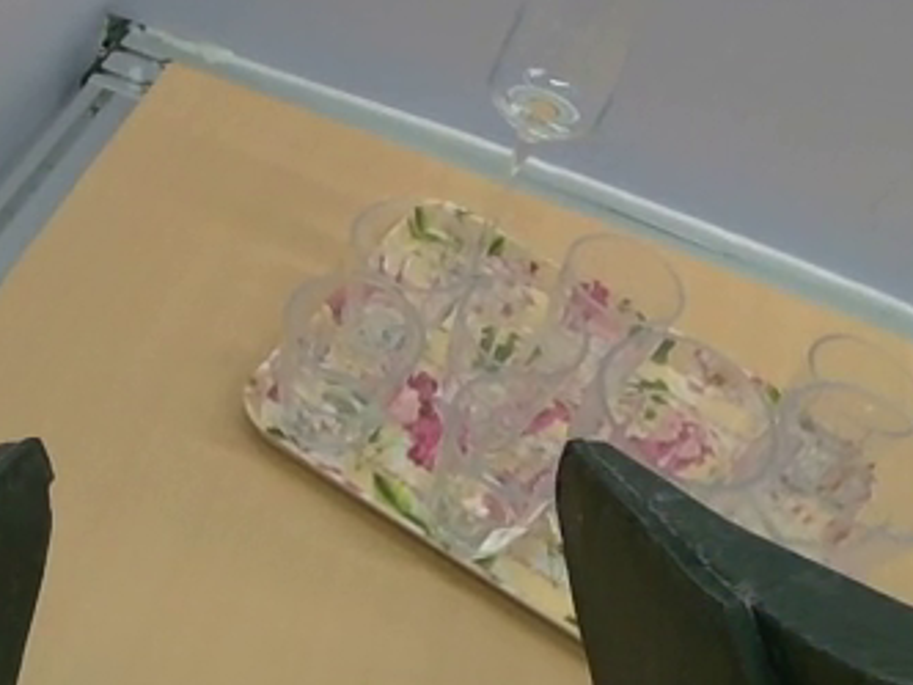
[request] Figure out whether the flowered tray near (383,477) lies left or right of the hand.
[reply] right
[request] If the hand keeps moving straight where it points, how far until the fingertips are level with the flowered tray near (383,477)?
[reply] 0.192 meters
